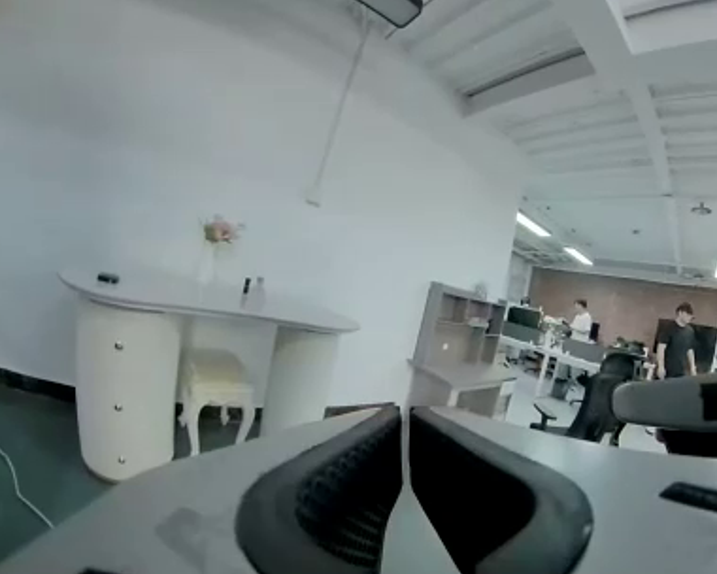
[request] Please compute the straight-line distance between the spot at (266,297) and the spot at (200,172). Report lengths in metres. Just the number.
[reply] 0.68
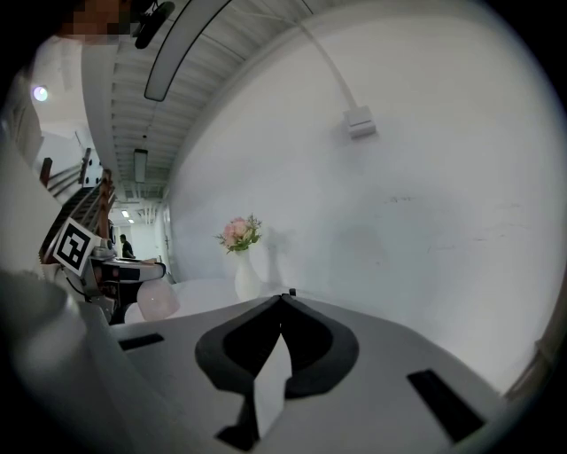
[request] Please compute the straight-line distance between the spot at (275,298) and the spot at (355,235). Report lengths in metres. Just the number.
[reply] 0.37
